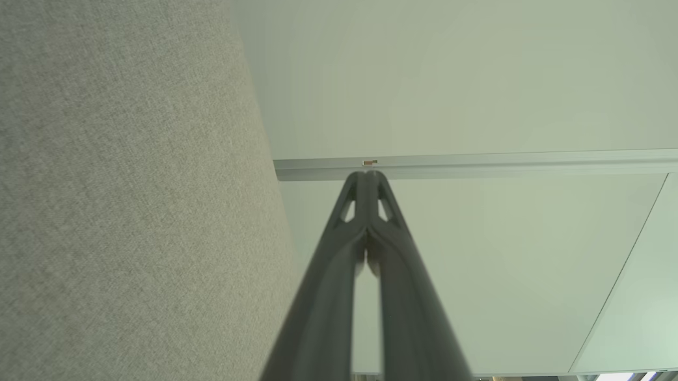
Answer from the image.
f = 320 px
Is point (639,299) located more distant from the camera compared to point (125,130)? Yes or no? yes
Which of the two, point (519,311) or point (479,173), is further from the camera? point (519,311)
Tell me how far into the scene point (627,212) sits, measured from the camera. 798 millimeters
